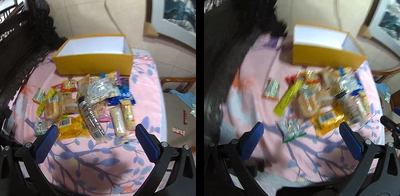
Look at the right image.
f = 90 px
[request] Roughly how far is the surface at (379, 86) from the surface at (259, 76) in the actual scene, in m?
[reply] 1.076 m.
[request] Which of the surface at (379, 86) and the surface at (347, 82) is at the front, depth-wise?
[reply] The surface at (347, 82).
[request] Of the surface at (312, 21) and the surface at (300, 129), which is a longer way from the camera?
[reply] The surface at (312, 21).
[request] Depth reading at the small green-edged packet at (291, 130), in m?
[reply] 0.265 m.
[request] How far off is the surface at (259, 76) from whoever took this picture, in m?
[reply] 0.350 m.
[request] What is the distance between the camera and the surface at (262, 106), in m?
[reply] 0.299 m.
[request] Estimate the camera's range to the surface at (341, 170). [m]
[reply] 0.227 m.
